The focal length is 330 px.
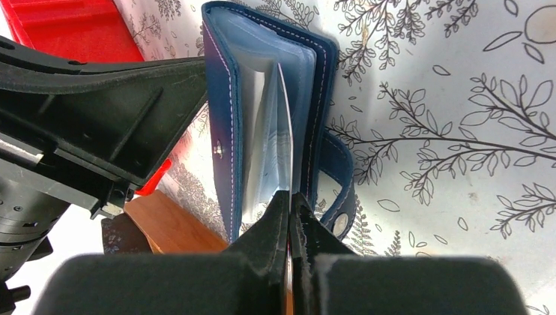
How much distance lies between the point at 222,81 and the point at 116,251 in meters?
0.289

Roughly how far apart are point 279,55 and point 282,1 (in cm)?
2.4

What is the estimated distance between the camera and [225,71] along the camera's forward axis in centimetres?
14.1

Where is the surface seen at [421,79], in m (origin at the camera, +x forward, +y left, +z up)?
(0.104, -0.047, 0.025)

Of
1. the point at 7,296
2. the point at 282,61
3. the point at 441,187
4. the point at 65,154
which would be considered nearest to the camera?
the point at 441,187

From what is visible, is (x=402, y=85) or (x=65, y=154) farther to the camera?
(x=65, y=154)

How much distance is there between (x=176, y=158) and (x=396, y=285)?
0.321 metres

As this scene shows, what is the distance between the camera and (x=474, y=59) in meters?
0.089

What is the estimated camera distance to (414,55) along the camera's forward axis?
0.337 ft

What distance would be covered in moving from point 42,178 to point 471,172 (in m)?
0.192

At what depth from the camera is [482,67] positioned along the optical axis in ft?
0.290

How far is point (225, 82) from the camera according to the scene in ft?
0.470

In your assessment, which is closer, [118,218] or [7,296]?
[7,296]

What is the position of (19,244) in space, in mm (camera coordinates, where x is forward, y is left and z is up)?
(204, 158, -53)

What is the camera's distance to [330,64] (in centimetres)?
12.8

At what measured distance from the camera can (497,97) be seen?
88mm

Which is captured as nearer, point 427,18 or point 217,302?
point 217,302

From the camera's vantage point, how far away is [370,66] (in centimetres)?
11.7

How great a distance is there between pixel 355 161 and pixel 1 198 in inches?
7.35

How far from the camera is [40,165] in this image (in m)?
0.169

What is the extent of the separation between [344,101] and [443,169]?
47 millimetres

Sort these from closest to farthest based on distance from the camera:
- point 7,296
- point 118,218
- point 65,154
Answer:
point 65,154, point 7,296, point 118,218

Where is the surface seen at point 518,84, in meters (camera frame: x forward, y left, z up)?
(0.083, -0.065, 0.020)
